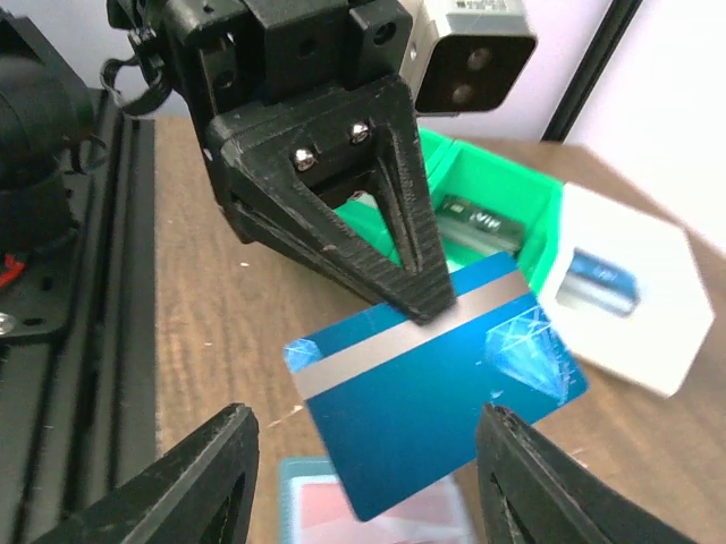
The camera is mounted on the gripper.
Depth-wise, the spot at x=436, y=211 or the spot at x=546, y=348: which comes first? -> The spot at x=546, y=348, I think.
Looking at this photo, what's the depth of the spot at x=211, y=397? Use inches. -> Around 11.0 inches.
The spot at x=107, y=406 — depth? Use inches. -> 10.4 inches from the camera.
Guess how far the spot at x=319, y=255 is from the lens. Use inches. -> 5.7 inches or so.
Judging from the image, how far is the spot at x=436, y=211 from the spot at x=107, y=406? Use inches. -> Best guess: 13.4 inches.
